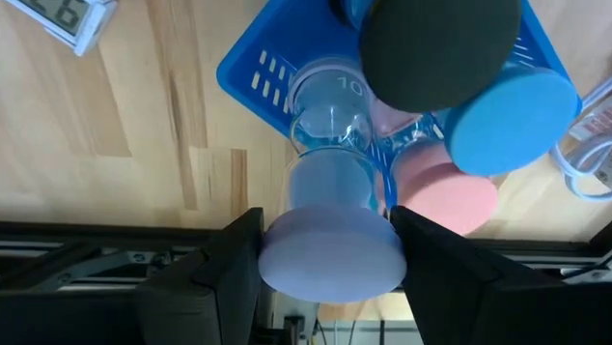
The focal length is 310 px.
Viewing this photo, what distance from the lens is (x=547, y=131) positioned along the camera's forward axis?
113 mm

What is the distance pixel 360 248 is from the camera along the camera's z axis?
3.31 inches

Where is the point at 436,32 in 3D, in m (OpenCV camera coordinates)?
(0.038, -0.040, 0.089)

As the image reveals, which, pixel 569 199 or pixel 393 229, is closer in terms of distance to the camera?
pixel 393 229

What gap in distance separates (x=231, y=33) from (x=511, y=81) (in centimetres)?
14.7

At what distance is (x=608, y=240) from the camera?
31.5 cm

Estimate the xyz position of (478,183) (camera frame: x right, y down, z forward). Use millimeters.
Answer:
(72, 4, 130)

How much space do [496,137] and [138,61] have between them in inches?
7.73

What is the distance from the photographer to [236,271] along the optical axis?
0.072 metres

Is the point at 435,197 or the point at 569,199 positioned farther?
the point at 569,199

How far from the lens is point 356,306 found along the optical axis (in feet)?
1.281

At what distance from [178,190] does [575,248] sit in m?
0.397

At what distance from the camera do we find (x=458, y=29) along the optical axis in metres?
0.089

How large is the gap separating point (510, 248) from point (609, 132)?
0.143 metres

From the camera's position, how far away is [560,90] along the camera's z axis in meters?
0.101

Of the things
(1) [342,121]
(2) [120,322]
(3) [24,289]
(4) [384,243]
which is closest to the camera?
(2) [120,322]

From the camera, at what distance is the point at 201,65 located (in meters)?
0.192

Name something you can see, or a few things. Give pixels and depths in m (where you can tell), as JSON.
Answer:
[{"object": "blue basket", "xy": [249, 59], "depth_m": 0.144}, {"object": "clear sand timer", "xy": [329, 126]}]
